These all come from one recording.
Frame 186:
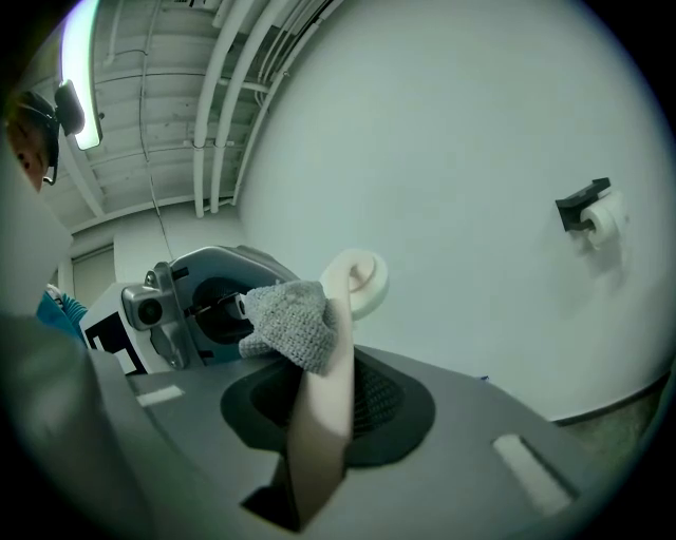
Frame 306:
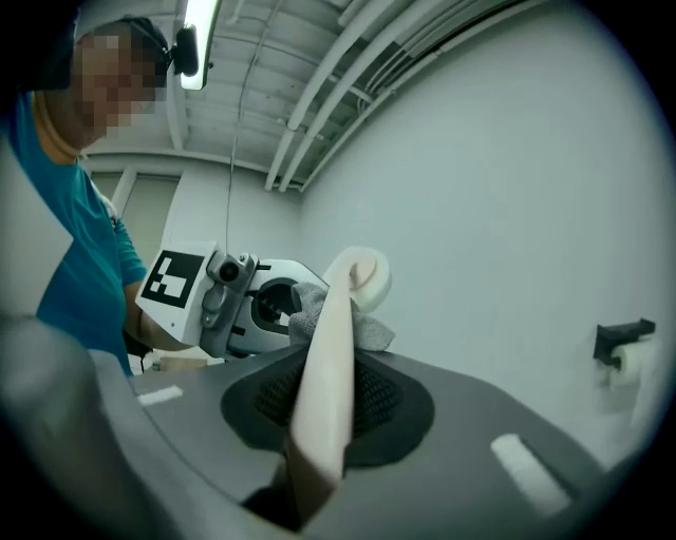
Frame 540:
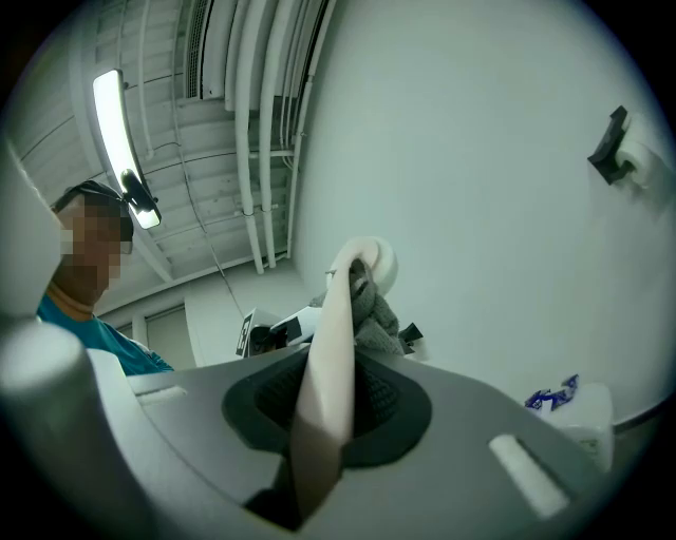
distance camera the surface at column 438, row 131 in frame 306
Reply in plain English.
The depth at the surface at column 438, row 131 in frame 306 is 54.2 centimetres.
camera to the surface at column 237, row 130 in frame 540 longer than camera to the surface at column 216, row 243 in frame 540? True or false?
False
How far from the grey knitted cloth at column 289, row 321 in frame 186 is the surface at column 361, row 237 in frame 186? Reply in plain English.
The 3D distance between the surface at column 361, row 237 in frame 186 and the grey knitted cloth at column 289, row 321 in frame 186 comes to 66.5 centimetres.
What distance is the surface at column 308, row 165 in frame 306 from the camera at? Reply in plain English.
The depth at the surface at column 308, row 165 in frame 306 is 187.6 centimetres.
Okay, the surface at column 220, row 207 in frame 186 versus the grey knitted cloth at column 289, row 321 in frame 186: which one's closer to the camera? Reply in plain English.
Of the surface at column 220, row 207 in frame 186 and the grey knitted cloth at column 289, row 321 in frame 186, the shallower in depth is the grey knitted cloth at column 289, row 321 in frame 186.
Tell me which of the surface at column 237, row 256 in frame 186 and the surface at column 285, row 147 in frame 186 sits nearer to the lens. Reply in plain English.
The nearer to the camera, of the surface at column 237, row 256 in frame 186 and the surface at column 285, row 147 in frame 186, is the surface at column 237, row 256 in frame 186.
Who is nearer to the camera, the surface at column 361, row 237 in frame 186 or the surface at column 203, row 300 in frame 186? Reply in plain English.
Looking at the surface at column 361, row 237 in frame 186 and the surface at column 203, row 300 in frame 186, the camera sits closer to the surface at column 203, row 300 in frame 186.
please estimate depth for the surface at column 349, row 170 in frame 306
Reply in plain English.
The distance from the camera to the surface at column 349, row 170 in frame 306 comes out to 114.1 centimetres.
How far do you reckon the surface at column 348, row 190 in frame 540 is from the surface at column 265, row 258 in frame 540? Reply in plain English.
A straight line from the surface at column 348, row 190 in frame 540 to the surface at column 265, row 258 in frame 540 would be 160.4 centimetres long.
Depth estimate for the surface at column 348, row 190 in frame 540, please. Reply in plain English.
The distance between the lens and the surface at column 348, row 190 in frame 540 is 89.3 centimetres.
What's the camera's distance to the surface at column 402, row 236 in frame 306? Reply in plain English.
The distance from the camera to the surface at column 402, row 236 in frame 306 is 70.9 centimetres.
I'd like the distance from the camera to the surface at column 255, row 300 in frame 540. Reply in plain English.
Looking through the camera, the surface at column 255, row 300 in frame 540 is about 178.4 centimetres away.
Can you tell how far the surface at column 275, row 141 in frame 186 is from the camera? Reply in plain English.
In camera coordinates, the surface at column 275, row 141 in frame 186 has a depth of 93.7 centimetres.
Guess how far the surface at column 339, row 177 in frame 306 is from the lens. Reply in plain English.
The z-distance from the camera to the surface at column 339, row 177 in frame 306 is 125.1 centimetres.
